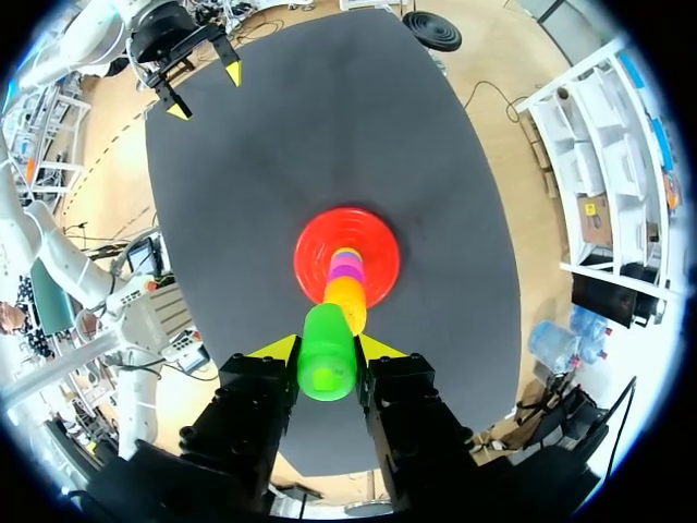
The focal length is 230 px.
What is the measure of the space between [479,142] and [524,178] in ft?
3.86

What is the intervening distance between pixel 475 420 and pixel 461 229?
498 mm

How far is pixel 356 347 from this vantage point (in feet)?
0.37

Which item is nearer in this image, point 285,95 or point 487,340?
point 285,95

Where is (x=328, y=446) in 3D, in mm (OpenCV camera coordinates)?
(-18, 480, 429)

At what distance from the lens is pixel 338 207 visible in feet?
1.23

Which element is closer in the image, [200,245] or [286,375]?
[286,375]

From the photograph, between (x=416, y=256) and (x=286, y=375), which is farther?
(x=416, y=256)

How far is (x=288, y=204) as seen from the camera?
37.9cm

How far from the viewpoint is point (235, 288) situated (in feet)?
1.32

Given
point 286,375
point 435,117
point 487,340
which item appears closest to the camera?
point 286,375

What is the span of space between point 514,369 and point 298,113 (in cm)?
73.2

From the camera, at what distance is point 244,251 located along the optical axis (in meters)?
0.39

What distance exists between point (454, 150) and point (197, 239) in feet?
1.69

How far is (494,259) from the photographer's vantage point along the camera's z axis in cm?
36.1

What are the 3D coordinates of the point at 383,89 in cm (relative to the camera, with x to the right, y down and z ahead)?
(9.0, -30.6, 34.1)

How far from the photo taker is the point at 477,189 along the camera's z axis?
0.35m

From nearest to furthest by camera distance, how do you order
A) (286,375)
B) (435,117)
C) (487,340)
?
1. (286,375)
2. (435,117)
3. (487,340)

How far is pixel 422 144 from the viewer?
0.35m

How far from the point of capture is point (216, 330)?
418 millimetres

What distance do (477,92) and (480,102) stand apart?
0.283 feet

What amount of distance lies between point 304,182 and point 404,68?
316 mm

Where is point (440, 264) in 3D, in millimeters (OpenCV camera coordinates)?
(182, 17, 372)
